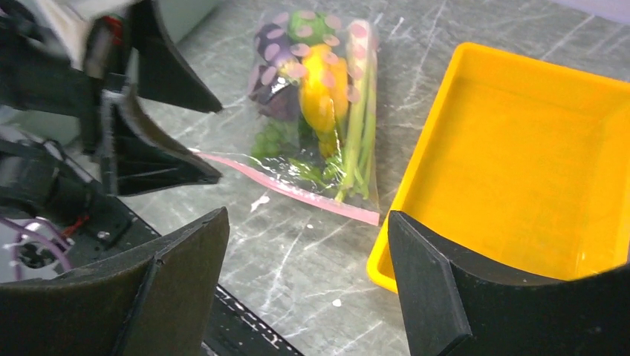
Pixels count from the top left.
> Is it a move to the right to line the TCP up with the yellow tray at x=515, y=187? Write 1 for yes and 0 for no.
1
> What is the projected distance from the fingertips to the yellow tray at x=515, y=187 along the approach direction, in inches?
7.5 in
